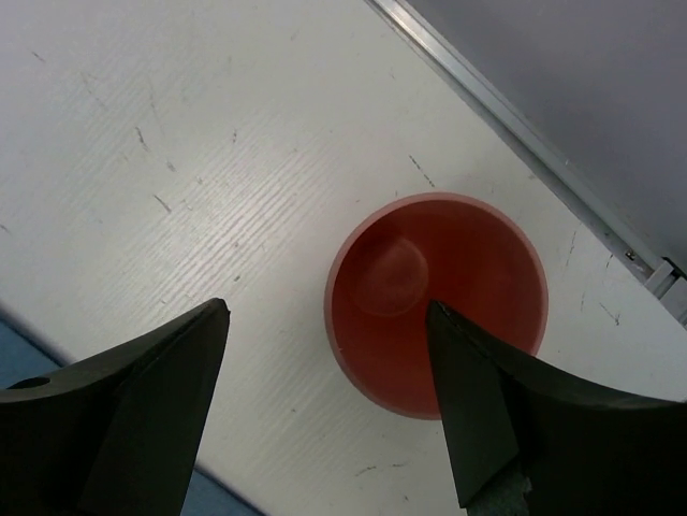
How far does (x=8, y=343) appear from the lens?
26.8 cm

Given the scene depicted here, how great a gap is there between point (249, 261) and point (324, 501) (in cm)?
17.6

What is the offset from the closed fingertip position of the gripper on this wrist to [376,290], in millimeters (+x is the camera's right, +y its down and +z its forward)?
(28, 1, 136)

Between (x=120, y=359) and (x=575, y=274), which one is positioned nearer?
(x=120, y=359)

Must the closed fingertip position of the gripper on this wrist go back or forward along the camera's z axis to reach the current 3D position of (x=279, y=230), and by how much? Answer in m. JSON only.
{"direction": "forward", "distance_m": 0.129}

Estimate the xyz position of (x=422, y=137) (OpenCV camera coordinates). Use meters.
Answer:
(0.052, -0.085, 0.279)

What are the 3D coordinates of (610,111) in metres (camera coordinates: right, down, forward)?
(0.165, -0.094, 0.257)

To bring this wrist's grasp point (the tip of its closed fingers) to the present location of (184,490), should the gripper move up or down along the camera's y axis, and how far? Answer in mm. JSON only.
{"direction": "down", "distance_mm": 43}

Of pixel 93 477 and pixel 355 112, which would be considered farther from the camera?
pixel 355 112

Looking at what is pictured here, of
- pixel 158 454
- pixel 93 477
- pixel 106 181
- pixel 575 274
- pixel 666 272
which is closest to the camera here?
pixel 93 477

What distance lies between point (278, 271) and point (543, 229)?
0.18 meters

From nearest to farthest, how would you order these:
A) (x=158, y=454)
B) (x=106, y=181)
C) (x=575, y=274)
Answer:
(x=158, y=454) < (x=106, y=181) < (x=575, y=274)

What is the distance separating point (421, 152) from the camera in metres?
0.28

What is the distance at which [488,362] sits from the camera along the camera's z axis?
0.09 m

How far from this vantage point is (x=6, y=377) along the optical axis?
0.27 metres

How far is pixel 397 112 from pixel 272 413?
0.718ft

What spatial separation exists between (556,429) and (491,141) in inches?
10.05

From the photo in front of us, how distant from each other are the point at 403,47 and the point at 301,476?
0.30 meters

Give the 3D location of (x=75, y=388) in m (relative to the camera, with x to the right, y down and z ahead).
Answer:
(-0.045, 0.021, 0.070)

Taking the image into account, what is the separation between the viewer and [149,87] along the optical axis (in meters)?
0.27

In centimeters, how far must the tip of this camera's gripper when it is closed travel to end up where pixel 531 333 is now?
8.2

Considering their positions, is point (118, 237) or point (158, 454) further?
point (118, 237)

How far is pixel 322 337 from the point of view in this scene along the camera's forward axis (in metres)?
0.28

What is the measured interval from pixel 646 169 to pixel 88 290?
1.229 ft

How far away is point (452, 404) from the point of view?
11.6cm

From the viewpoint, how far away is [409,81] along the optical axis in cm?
27.6

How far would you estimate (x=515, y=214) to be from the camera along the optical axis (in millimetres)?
287
